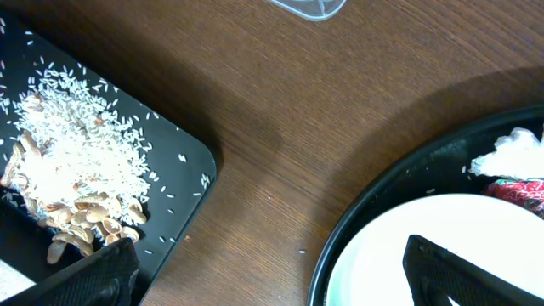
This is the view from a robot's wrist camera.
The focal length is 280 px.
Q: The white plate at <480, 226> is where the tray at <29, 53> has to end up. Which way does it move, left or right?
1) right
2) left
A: 1) right
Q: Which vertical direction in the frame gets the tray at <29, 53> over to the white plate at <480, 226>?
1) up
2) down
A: 2) down
